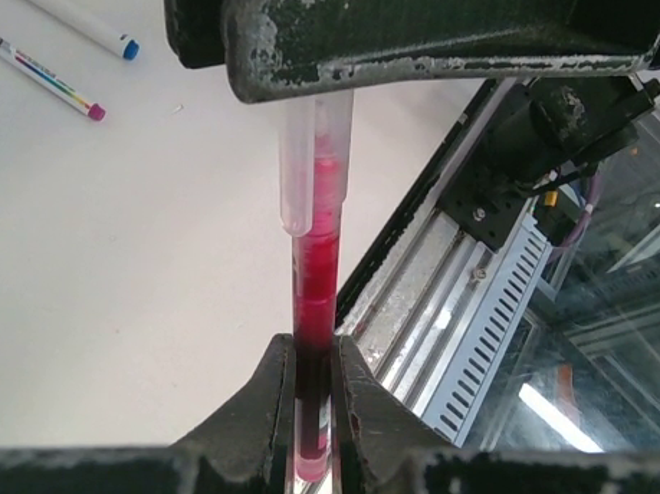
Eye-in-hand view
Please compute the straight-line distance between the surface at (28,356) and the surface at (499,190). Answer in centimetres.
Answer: 39.7
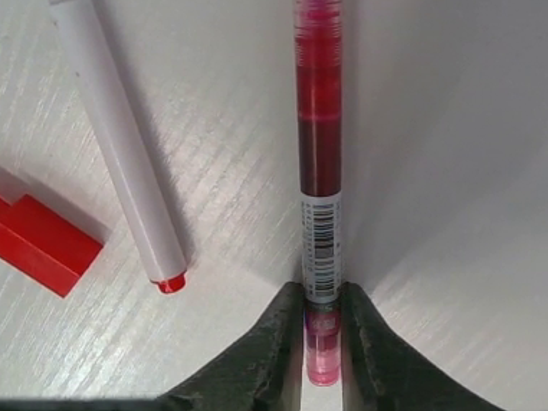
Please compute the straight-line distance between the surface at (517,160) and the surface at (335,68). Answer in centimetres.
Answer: 4.7
